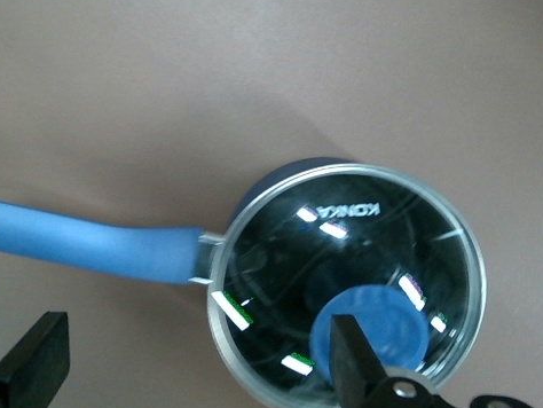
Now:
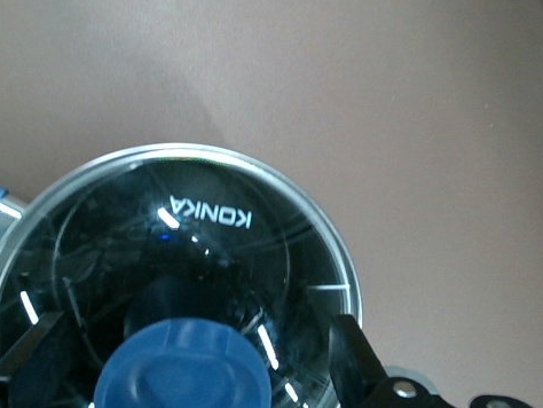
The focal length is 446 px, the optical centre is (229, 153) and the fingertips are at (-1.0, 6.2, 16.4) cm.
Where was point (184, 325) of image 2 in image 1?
[356, 291]
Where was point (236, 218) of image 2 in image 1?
[368, 209]
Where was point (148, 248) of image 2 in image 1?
[307, 244]
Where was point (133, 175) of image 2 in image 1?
[285, 199]
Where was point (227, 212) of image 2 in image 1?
[360, 207]
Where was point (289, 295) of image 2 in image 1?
[417, 251]
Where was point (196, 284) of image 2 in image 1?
[351, 262]
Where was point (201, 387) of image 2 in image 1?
[377, 329]
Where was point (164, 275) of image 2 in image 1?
[325, 260]
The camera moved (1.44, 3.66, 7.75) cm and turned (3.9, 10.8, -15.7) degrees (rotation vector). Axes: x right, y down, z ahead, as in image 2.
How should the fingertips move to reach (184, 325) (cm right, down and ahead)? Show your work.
In image 1: (356, 291)
Lens distortion: small
With the camera's turn undone = (356, 291) rotated by (-3.9, -10.8, 15.7) degrees = (226, 339)
Shift in x = 226 - 184 = 42 px
Pixels from centre = 226 - 229 = -3 px
Depth = (focal length * move right - pixels from centre * move ahead) / shift = (446 * 1.44 - (-3) * 7.75) / 42 = (642.24 - (-23.25)) / 42 = 665.49 / 42 = 15.8 cm
Right of the camera = (x - centre x) * depth / focal length = (184 - 229) * 15.8 / 446 = -1.6 cm
Down from the camera = (y - centre y) * depth / focal length = (325 - 153) * 15.8 / 446 = 6.1 cm
From the fingertips = (right, down, depth) - fingertips = (-1.6, 6.1, 15.8) - (-1.0, 6.2, 16.4) = (-0.6, -0.1, -0.6) cm
Between the fingers? yes
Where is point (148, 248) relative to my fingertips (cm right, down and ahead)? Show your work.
In image 1: (307, 244)
Lens distortion: small
With the camera's turn undone = (307, 244) rotated by (-3.9, -10.8, 15.7) degrees = (192, 281)
Shift in x = 192 - 148 = 44 px
Pixels from centre = 192 - 229 = -37 px
Depth = (focal length * move right - pixels from centre * move ahead) / shift = (446 * 1.44 - (-37) * 7.75) / 44 = (642.24 - (-286.75)) / 44 = 928.99 / 44 = 21.1 cm
Right of the camera = (x - centre x) * depth / focal length = (148 - 229) * 21.1 / 446 = -3.8 cm
Down from the camera = (y - centre y) * depth / focal length = (248 - 153) * 21.1 / 446 = 4.5 cm
From the fingertips = (right, down, depth) - fingertips = (-3.8, 4.5, 21.1) - (-1.0, 6.2, 16.4) = (-2.8, -1.7, 4.7) cm
Between the fingers? no
